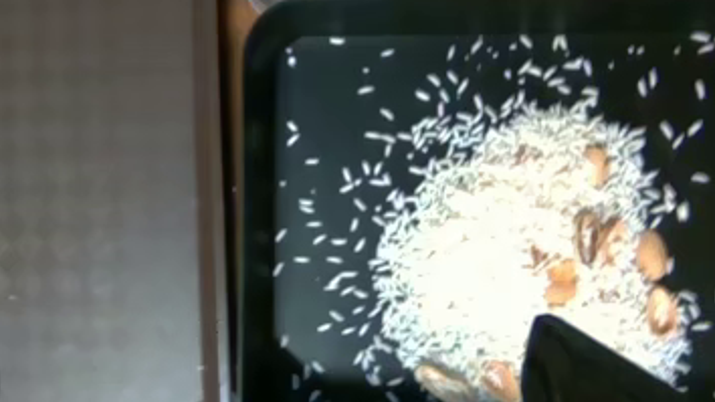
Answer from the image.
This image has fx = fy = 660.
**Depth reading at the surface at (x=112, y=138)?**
290 mm.

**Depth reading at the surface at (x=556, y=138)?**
295 mm.

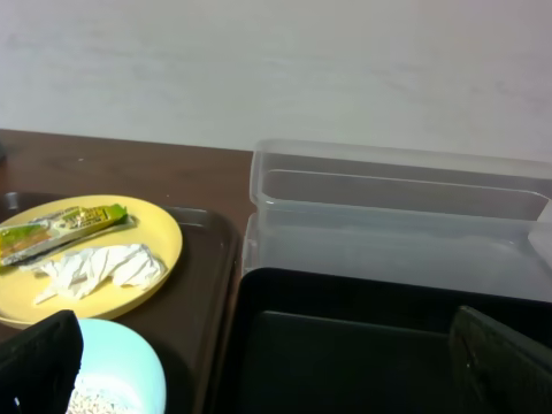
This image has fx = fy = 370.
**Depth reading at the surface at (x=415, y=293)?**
307 mm.

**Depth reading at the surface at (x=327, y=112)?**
580 mm.

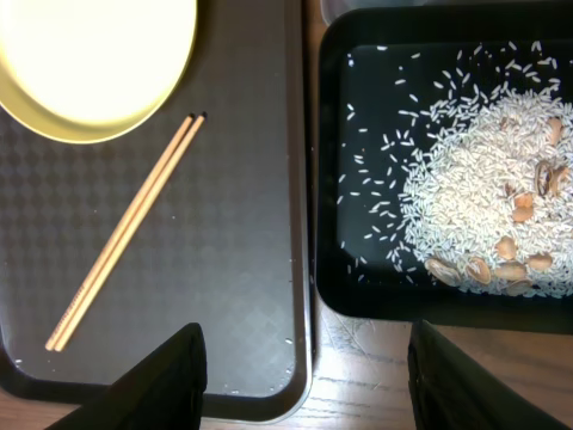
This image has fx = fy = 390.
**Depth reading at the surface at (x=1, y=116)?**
323 mm.

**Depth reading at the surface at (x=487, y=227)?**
254 mm.

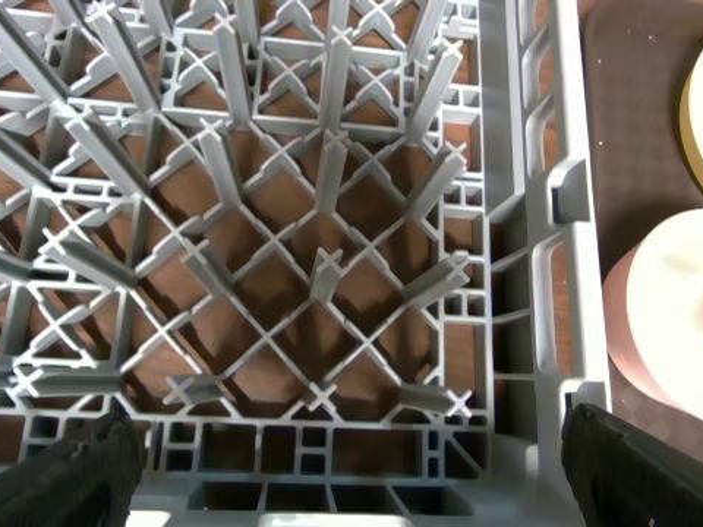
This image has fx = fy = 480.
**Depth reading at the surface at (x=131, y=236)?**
269 mm.

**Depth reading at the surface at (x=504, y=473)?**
244 mm.

